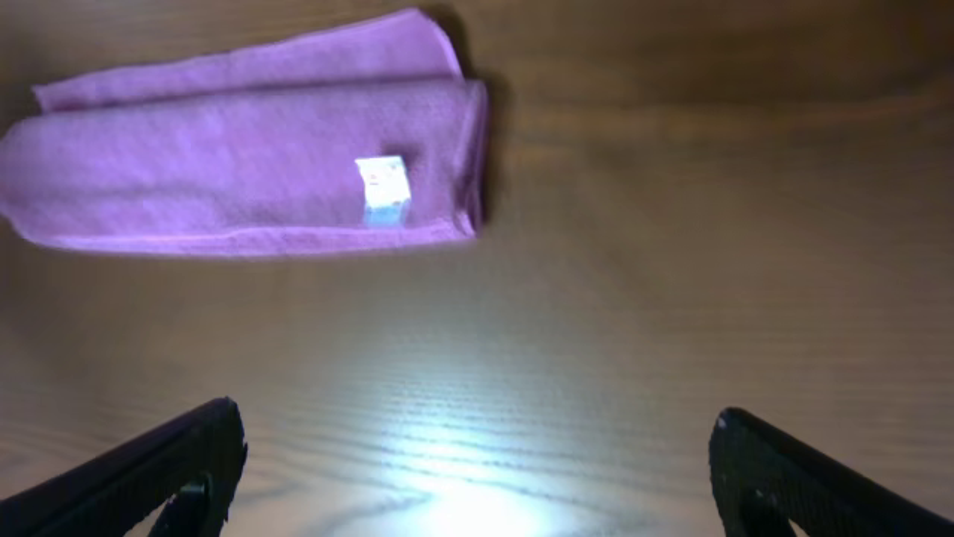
the purple cloth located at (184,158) from gripper fingertips:
25.7 cm
the small white label gripper-relative location:
4.3 cm left, 1.7 cm up, 15.4 cm forward
